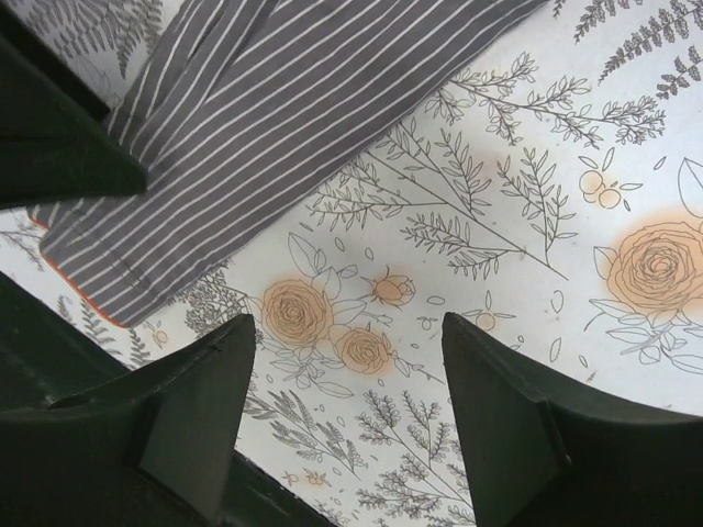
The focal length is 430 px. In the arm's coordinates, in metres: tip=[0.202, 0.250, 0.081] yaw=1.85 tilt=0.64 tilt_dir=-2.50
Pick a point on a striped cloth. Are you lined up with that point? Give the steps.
Striped cloth: pixel (283, 87)
Where the gripper would land if it went straight down: (385, 270)
Gap right in the picture ≈ -0.043 m
Gap up in the picture ≈ 0.083 m
Picture right, in the arm's axes = (cos(yaw), sin(yaw)) = (cos(1.85), sin(1.85)) = (-0.276, 0.961)
Picture up, in the arm's axes = (-sin(yaw), cos(yaw)) = (-0.961, -0.276)
Move = gap right × picture right + gap up × picture up = -0.043 × (-0.276, 0.961) + 0.083 × (-0.961, -0.276) = (-0.068, -0.064) m
Goal = tip + move = (0.202, 0.250) + (-0.068, -0.064) = (0.134, 0.186) m
Distance to move = √((-0.068)² + (-0.064)²) = 0.093 m
Lined up (within 0.02 m)? 0.093 ≥ 0.02, so no
